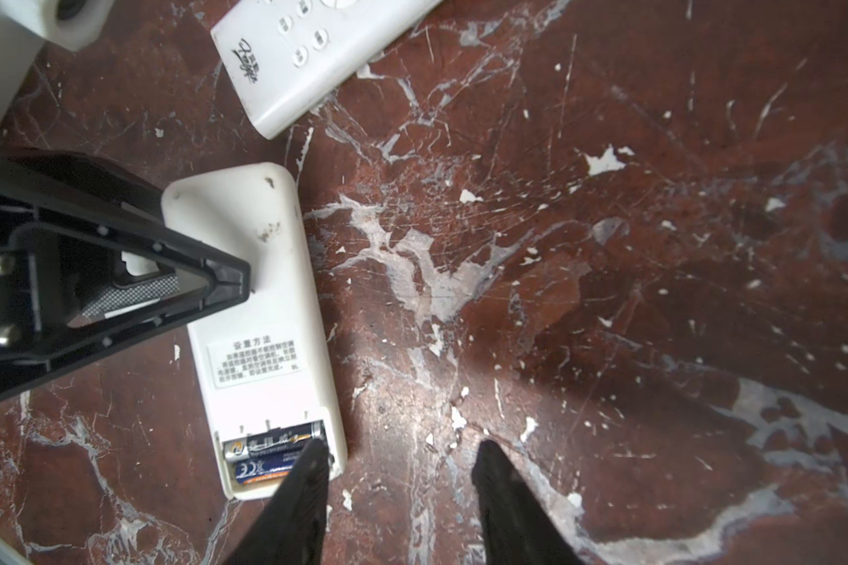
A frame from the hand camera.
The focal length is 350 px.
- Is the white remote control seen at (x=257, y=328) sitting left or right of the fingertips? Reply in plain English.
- With the gripper as reference, the white remote control seen at (x=257, y=328) sits to the left.
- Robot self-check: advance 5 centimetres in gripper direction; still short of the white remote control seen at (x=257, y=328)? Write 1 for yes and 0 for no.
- 1
